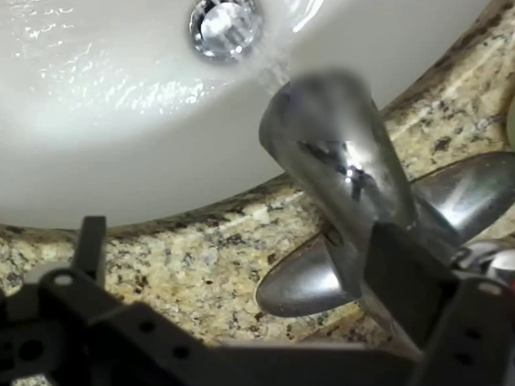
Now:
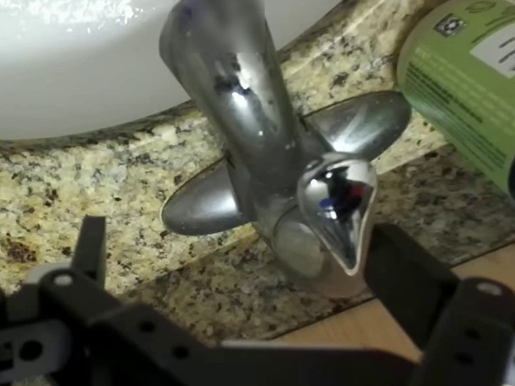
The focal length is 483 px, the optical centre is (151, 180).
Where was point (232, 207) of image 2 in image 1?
[334, 286]
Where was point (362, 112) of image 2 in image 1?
[470, 177]
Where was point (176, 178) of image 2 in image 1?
[270, 257]
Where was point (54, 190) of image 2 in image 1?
[144, 277]
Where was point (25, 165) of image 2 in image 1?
[115, 253]
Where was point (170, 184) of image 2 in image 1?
[264, 264]
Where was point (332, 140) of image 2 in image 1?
[441, 208]
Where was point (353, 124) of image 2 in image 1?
[460, 189]
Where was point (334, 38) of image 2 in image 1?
[431, 103]
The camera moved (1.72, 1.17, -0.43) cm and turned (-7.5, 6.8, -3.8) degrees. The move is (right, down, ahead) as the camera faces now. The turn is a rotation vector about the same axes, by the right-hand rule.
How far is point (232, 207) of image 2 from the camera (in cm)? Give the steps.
Match in image 1: (334, 286)
Lens distortion: small
Corrected for the turn = (334, 286) rotated by (7.5, -6.8, 3.8) degrees = (263, 228)
Disparity in x = 263 - 232 = 31 px
Pixels from centre = 263 - 151 = 112 px
Depth = (focal length * move right - pixels from centre * move ahead) / disparity = (483 * 1.72 - 112 * (-0.43)) / 31 = (830.76 - (-48.16)) / 31 = 878.92 / 31 = 28.4 cm
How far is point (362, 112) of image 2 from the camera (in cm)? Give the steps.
Match in image 1: (470, 177)
Lens distortion: small
Corrected for the turn = (470, 177) rotated by (7.5, -6.8, 3.8) degrees = (397, 134)
Disparity in x = 397 - 362 = 35 px
Pixels from centre = 397 - 151 = 246 px
Depth = (focal length * move right - pixels from centre * move ahead) / disparity = (483 * 1.72 - 246 * (-0.43)) / 35 = (830.76 - (-105.78)) / 35 = 936.54 / 35 = 26.8 cm
